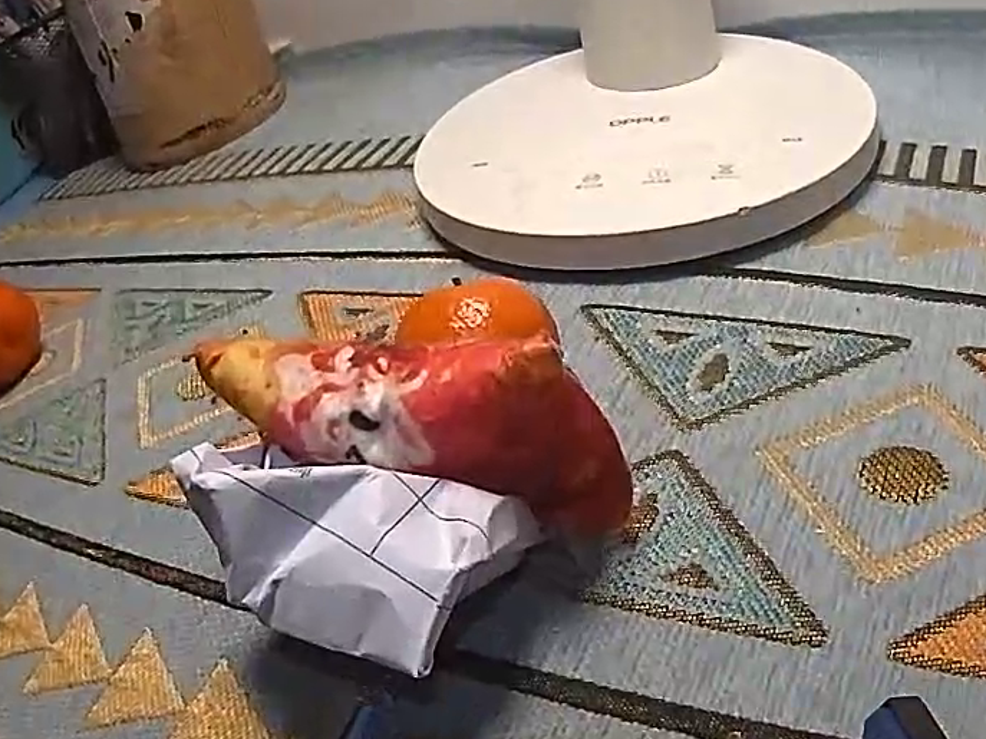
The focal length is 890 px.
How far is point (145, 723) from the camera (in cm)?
16.8
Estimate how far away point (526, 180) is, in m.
0.262
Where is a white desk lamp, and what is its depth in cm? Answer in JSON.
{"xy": [659, 144], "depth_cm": 26.3}
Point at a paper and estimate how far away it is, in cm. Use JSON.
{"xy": [348, 558], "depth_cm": 14.0}
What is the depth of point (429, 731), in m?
0.159
